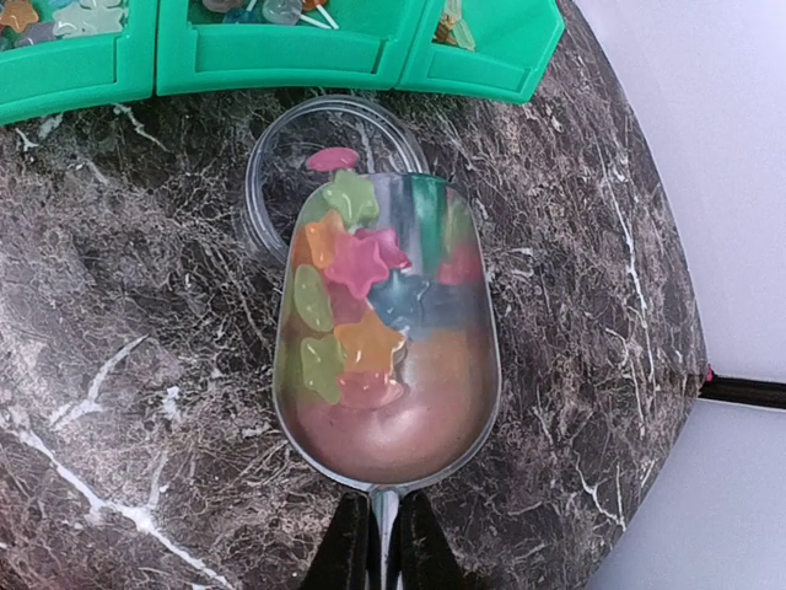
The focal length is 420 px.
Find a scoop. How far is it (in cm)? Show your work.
Position in the image: (386, 375)
Endpoints: (274, 373), (499, 387)
Apparent size = √((499 - 274)² + (387 - 373)²) = 225 px
Real size ≈ 5.9 cm
Depth = focal length · real size / apparent size = 420 · 5.9 / 225 = 11.0 cm
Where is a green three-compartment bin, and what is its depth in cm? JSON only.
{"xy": [173, 48], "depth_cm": 12.7}
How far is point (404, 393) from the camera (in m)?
0.10
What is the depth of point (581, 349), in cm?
33.9
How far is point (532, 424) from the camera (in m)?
0.31
